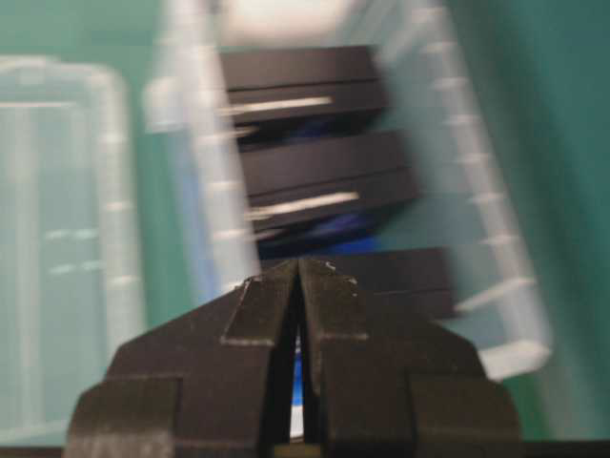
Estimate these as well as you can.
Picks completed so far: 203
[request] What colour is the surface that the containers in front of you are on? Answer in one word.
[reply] Green
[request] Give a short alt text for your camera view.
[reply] Gripper above bin of black items
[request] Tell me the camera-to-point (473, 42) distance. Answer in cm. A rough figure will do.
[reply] ~66cm.
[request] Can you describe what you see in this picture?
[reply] Your dark gripper fingers reach over a clear bin holding a few black block-shaped items, with another clear bin to its left that looks empty.
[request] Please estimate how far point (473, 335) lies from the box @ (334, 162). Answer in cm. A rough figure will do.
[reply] ~16cm.
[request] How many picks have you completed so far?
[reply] 203 picks
